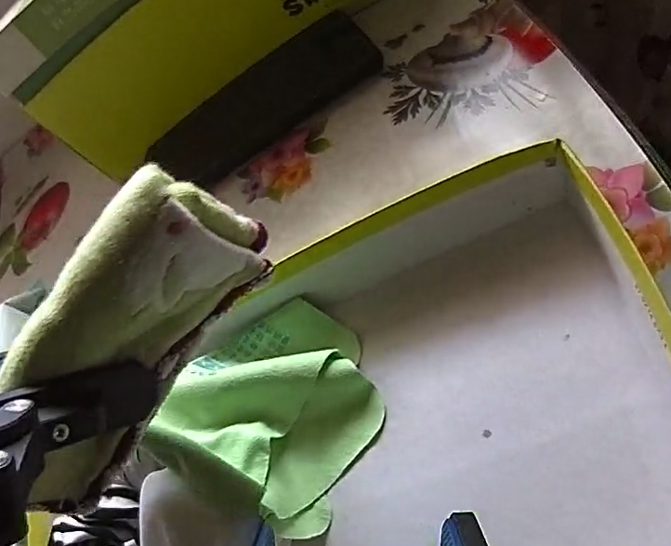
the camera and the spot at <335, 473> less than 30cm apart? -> Yes.
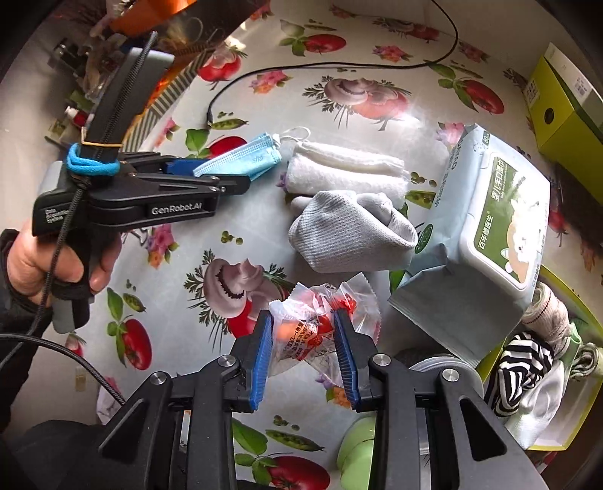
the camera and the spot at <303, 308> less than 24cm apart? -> Yes.
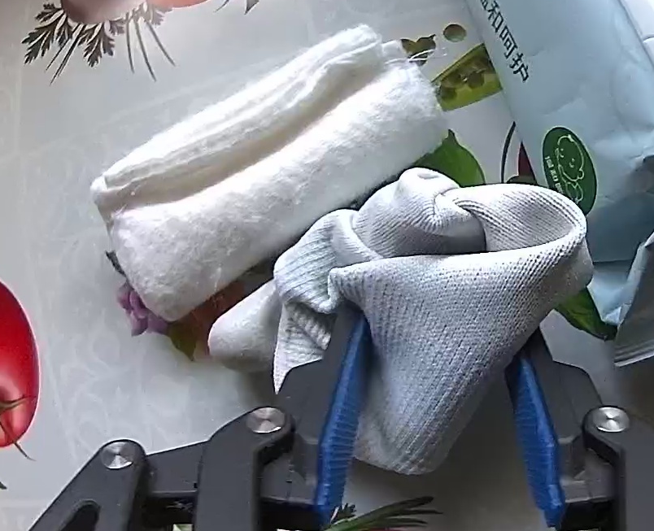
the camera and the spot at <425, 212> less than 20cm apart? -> Yes.
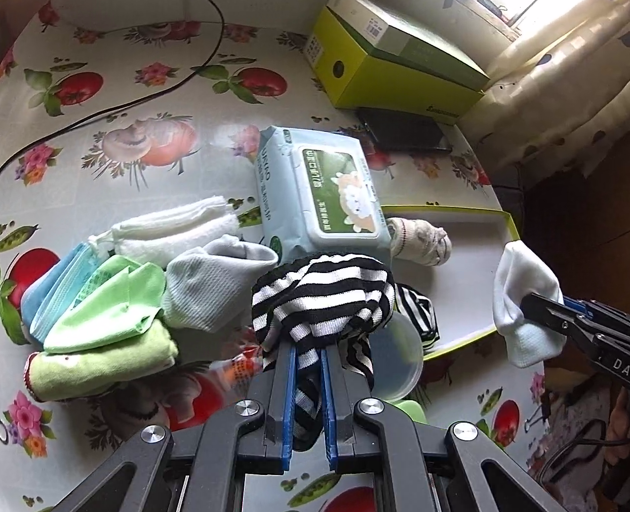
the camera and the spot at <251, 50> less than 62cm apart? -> Yes.
